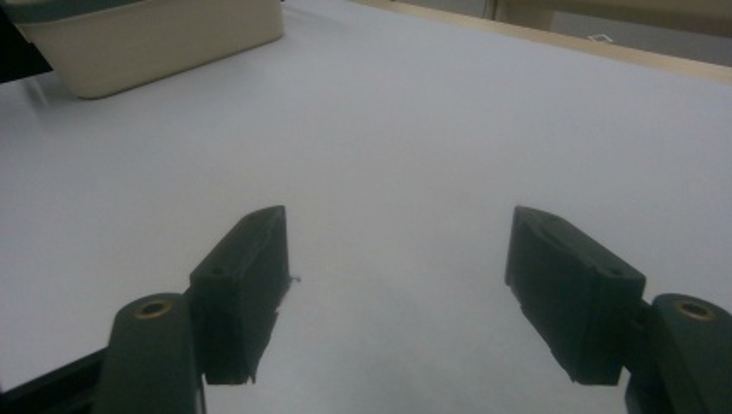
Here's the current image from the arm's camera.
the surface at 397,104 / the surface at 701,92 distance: 24.8 cm
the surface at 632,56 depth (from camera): 41.5 cm
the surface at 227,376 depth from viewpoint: 7.1 cm
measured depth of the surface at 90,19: 33.7 cm
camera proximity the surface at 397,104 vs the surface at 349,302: the surface at 349,302
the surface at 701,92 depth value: 30.5 cm
